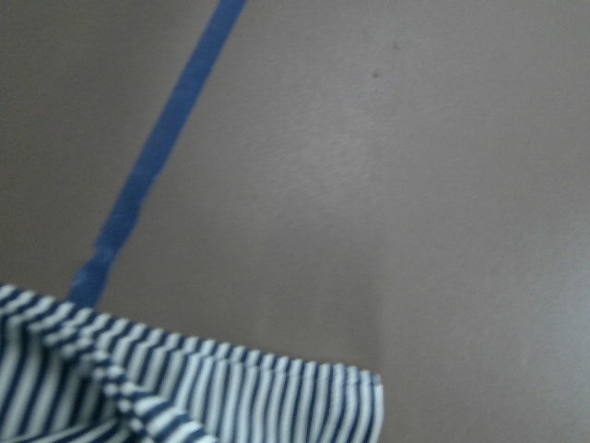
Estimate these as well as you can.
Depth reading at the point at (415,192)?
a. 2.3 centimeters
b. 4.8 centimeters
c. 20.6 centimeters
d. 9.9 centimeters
c.
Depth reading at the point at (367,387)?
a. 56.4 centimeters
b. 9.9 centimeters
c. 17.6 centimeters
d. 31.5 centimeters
c.
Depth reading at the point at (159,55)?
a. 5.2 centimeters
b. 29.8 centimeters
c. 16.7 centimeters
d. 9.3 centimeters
c.
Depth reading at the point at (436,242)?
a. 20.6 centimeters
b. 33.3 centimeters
a.
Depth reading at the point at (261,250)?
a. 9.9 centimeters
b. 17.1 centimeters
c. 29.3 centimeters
b.
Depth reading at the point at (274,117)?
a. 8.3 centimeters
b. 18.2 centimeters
b.
